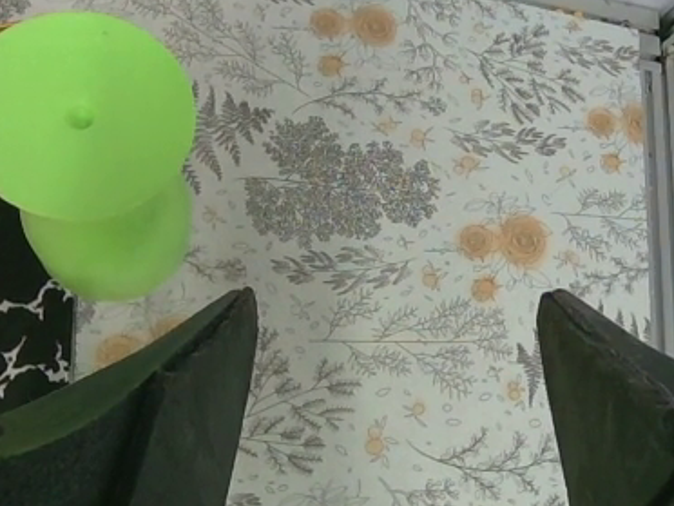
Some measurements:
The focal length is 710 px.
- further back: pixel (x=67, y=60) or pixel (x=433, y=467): pixel (x=433, y=467)
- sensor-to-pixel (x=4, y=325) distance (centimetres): 47.9
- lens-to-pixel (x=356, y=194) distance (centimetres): 56.0
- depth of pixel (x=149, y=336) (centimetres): 51.1
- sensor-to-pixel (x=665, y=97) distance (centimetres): 65.8
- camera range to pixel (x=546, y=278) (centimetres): 57.4
